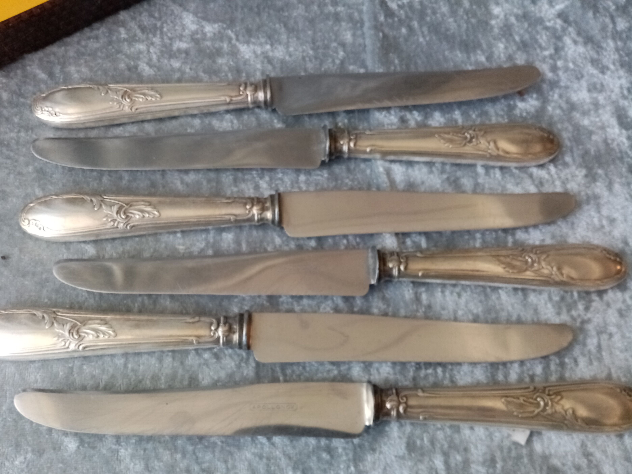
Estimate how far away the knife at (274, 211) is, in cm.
23.1
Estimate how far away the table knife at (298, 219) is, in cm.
23.1
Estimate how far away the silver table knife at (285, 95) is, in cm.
25.2
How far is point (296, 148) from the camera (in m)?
0.236
